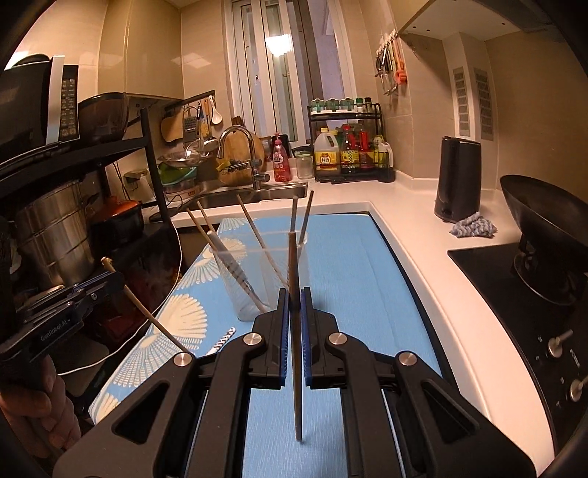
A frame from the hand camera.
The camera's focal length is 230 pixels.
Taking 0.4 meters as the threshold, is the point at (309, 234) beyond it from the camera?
Yes
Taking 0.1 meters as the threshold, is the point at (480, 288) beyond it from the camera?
Yes
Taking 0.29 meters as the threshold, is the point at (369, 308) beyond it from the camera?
Yes
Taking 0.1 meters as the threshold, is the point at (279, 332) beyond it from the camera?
No
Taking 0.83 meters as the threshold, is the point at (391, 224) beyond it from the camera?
No
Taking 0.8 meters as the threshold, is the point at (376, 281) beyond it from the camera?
No
